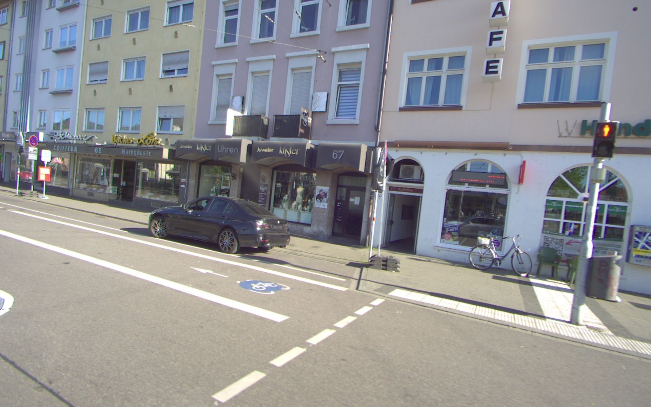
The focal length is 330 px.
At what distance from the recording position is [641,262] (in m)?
8.95

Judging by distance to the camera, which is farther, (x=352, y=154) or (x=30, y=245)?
(x=352, y=154)

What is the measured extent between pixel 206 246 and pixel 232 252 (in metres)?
1.63

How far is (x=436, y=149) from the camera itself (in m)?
11.8

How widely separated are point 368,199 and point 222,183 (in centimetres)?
872

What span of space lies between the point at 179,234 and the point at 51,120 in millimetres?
21492

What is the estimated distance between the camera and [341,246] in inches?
496

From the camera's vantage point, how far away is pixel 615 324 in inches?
234

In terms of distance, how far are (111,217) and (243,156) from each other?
6301mm

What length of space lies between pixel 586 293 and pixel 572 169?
19.9 ft

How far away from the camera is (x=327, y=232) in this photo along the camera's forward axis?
1377 centimetres

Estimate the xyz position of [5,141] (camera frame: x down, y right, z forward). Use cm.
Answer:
(-538, -2535, 2643)

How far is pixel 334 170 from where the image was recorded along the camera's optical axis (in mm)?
13569

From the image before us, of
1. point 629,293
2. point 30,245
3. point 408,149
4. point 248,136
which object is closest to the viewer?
point 30,245

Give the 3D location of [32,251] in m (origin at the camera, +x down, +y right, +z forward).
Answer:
(0.72, -5.74, 6.53)

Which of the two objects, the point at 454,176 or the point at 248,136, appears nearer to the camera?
the point at 454,176

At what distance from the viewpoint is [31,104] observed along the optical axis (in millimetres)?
24488

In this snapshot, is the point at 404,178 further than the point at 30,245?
Yes

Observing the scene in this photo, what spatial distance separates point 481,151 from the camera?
36.6 feet

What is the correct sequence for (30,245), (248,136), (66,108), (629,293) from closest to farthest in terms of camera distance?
(30,245)
(629,293)
(248,136)
(66,108)

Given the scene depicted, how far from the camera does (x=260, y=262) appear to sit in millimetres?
8260

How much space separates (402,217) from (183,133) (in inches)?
472

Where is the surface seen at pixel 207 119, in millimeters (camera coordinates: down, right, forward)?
(-4518, -6019, 16822)
